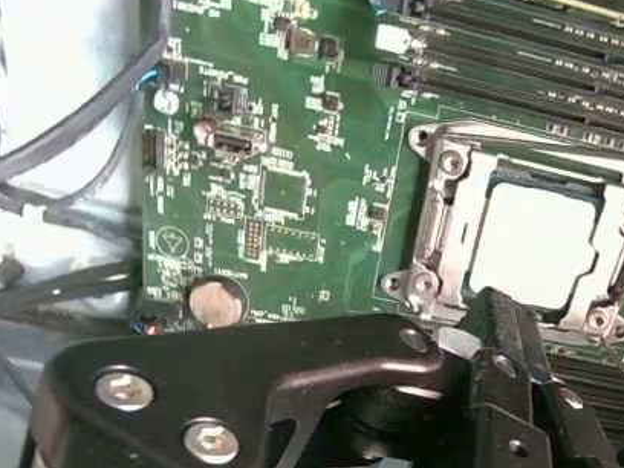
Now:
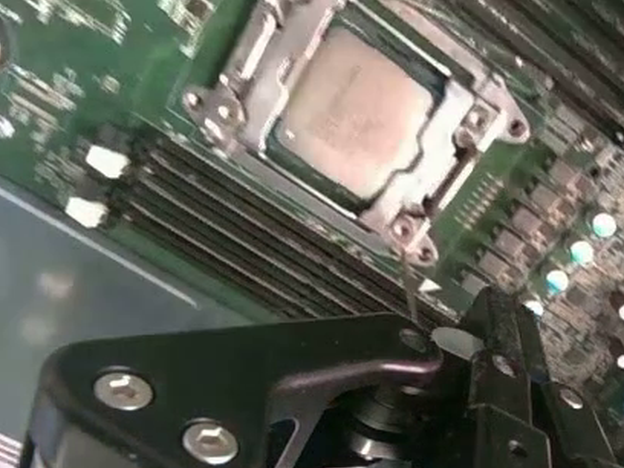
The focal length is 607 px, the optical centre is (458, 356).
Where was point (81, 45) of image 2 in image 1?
[295, 276]
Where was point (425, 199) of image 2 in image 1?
[609, 288]
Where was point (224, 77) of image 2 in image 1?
[415, 258]
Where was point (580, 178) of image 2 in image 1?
out of view
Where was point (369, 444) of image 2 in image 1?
moved
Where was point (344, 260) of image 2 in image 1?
[551, 361]
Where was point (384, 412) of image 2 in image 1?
moved
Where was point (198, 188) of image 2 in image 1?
hidden
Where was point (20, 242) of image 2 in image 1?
hidden
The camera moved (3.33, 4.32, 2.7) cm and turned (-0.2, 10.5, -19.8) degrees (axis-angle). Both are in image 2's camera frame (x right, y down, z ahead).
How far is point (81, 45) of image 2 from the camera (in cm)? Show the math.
Match in image 1: (295, 276)
Lens distortion: small
Without the rotation = (295, 276) rotated by (0.2, -10.5, 19.8) degrees = (211, 195)
Disparity in y = 195 - 45 = 150 px
Pixels from centre = 195 - 356 = -161 px
Depth = (focal length * move down - pixels from centre * move ahead) / disparity = (607 * 4.32 - (-161) * 2.7) / 150 = (2622.24 - (-434.7)) / 150 = 3056.94 / 150 = 20.4 cm
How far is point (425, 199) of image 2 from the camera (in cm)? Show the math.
Match in image 1: (609, 288)
Lens distortion: small
Without the rotation = (609, 288) rotated by (0.2, -10.5, 19.8) degrees = (511, 323)
Disparity in y = 323 - 199 = 124 px
Pixels from centre = 323 - 356 = -33 px
Depth = (focal length * move down - pixels from centre * move ahead) / disparity = (607 * 4.32 - (-33) * 2.7) / 124 = (2622.24 - (-89.1)) / 124 = 2711.34 / 124 = 21.9 cm
